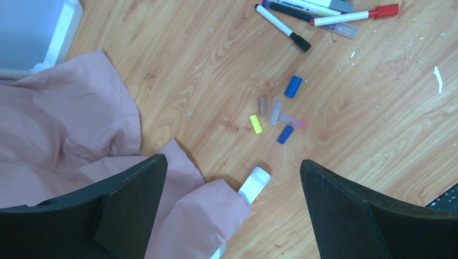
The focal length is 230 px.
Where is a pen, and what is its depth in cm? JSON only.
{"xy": [301, 42], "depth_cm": 33.0}
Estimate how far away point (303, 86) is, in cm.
34.8
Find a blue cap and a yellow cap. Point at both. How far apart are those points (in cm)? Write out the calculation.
Blue cap: pixel (288, 129), depth: about 35.6 cm
Yellow cap: pixel (253, 118), depth: about 37.1 cm
Gap in the image plane: about 5.5 cm
Depth gap = 37.1 - 35.6 = 1.5 cm
Distance = sqrt(gap in the image plane^2 + depth gap^2) = sqrt(5.5^2 + 1.5^2) = 5.7 cm
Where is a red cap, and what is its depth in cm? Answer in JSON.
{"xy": [386, 11], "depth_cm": 29.0}
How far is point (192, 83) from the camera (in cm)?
40.9
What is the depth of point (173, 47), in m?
0.412
